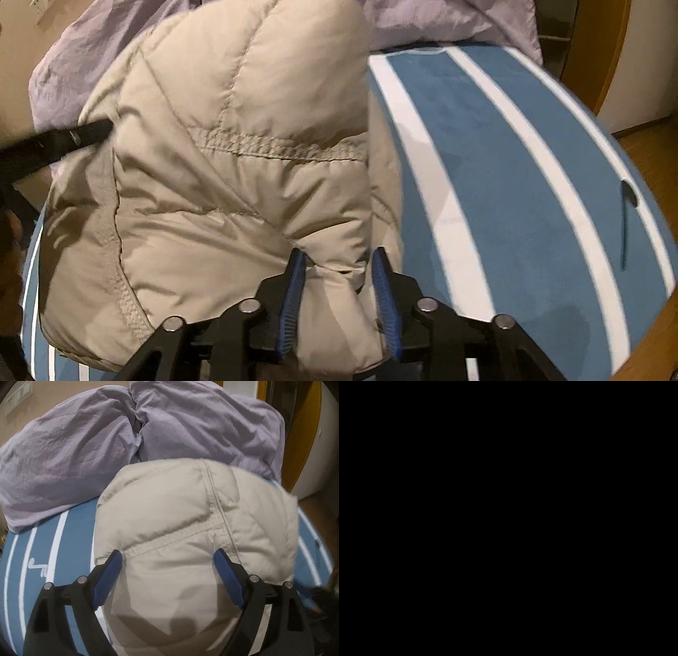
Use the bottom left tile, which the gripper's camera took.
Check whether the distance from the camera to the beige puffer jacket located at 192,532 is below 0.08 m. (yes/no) No.
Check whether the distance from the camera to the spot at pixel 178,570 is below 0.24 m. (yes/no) Yes.
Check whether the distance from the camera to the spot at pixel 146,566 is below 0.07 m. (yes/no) No.
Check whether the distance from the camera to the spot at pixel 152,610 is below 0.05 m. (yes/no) No.
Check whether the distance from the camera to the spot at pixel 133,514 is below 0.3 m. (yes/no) Yes.
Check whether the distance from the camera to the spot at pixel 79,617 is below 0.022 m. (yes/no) No.
